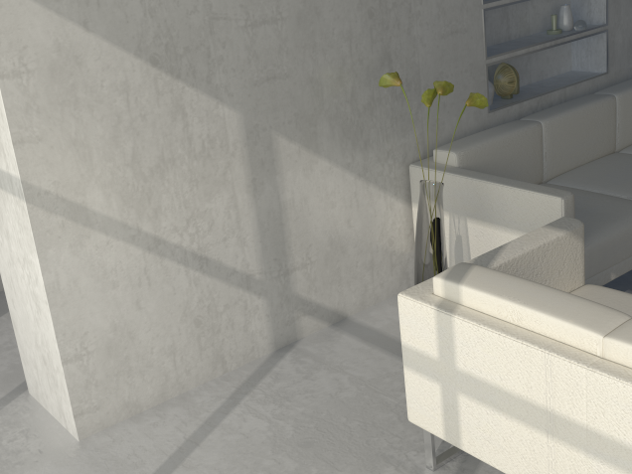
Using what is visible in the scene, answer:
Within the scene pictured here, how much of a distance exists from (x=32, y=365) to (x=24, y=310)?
0.84 feet

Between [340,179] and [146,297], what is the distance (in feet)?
3.15

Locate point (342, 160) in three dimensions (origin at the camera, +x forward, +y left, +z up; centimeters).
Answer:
(362, -11, 32)

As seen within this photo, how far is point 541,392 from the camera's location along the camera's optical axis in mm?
2268

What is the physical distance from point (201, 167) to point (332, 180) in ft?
2.08

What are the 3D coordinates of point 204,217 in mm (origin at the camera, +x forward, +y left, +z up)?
(3264, 416, 74)

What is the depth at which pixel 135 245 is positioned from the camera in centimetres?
311

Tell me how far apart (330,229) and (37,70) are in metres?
1.40

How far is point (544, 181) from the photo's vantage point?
4120mm

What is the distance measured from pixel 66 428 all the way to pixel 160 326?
0.50 m

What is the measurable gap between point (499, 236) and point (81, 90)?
1706mm

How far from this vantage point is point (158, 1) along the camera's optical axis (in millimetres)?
2954

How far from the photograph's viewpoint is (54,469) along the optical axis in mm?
2997

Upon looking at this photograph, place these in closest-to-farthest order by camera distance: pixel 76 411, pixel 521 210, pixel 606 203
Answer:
pixel 76 411 → pixel 521 210 → pixel 606 203

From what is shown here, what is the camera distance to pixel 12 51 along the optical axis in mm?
2688

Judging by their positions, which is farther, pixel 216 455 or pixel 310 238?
pixel 310 238

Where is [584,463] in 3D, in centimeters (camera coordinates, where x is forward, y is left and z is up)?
(223, -66, -56)

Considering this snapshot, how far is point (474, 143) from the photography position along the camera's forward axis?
3.78 m

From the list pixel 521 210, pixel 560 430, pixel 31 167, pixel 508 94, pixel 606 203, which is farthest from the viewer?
pixel 508 94

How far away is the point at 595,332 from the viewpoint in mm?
2160

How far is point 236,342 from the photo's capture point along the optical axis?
348 centimetres

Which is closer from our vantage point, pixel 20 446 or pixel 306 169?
pixel 20 446

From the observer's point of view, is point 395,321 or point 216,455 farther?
point 395,321
